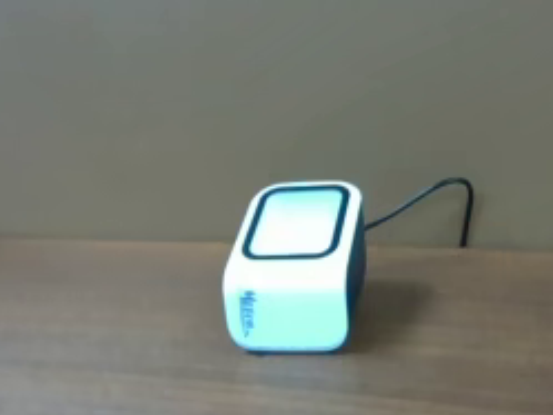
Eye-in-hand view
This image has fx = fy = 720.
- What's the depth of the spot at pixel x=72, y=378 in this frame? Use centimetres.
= 52.2
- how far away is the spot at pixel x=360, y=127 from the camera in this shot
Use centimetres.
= 62.6
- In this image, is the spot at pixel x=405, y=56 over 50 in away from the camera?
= Nope
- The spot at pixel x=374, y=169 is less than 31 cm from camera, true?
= Nope
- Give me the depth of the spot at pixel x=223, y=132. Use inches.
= 26.9
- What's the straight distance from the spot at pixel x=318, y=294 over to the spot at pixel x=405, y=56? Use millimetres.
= 223
